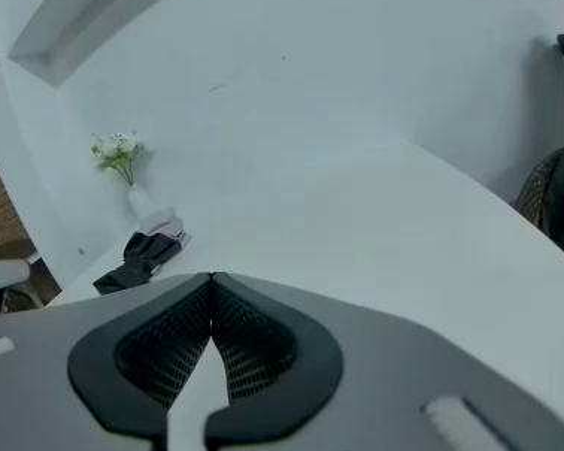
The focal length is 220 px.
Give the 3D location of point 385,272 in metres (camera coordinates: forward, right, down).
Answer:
(0.263, 0.116, 0.054)

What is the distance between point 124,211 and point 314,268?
2.298ft

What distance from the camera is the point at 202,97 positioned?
0.47m

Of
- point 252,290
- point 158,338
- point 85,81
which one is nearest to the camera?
point 158,338

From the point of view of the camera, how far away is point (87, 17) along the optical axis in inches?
12.15

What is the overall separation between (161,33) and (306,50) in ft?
1.21

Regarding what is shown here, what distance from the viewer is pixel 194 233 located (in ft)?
1.54

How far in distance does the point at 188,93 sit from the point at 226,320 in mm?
550

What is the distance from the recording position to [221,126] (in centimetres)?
50.4

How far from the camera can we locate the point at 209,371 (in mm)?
211

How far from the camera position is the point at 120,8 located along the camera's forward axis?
313 mm

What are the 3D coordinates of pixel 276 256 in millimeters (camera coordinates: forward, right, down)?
(343, -7, 45)

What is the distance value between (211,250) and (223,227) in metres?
0.07

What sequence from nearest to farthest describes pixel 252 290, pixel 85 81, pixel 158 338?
pixel 158 338, pixel 252 290, pixel 85 81

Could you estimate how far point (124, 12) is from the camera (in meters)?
0.32

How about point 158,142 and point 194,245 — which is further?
point 158,142

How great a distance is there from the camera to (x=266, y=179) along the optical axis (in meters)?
0.57

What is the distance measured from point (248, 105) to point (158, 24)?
0.33 meters

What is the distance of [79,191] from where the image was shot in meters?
0.56

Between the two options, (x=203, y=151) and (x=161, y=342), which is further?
(x=203, y=151)

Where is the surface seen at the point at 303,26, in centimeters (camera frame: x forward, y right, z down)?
(37.7, 7.7, -41.4)

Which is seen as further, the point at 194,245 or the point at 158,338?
the point at 194,245

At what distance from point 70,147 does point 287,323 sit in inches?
34.77
